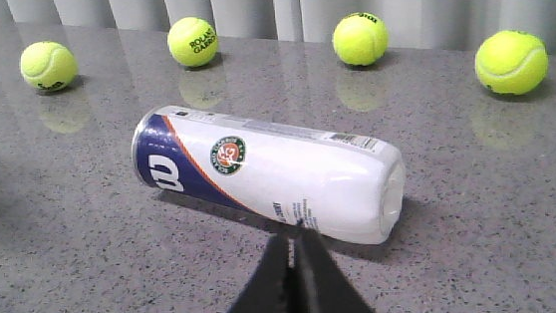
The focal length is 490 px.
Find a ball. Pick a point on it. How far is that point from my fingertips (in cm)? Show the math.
Where the fingertips would meet: at (298, 268), depth ≈ 11.7 cm
Ball: at (511, 60), depth ≈ 48.4 cm
Ahead = object depth − fingertip depth = 48.4 − 11.7 = 36.7 cm
Right of the fingertips ≈ 21.8 cm
Down from the fingertips ≈ -10.4 cm
Distance = √(ahead² + right² + down²) = √(36.7² + 21.8² + (-10.4)²) = 43.9 cm
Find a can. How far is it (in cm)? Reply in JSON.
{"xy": [330, 182], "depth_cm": 31.4}
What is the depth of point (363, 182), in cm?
30.6
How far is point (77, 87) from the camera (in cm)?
66.7
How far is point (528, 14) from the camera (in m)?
0.597
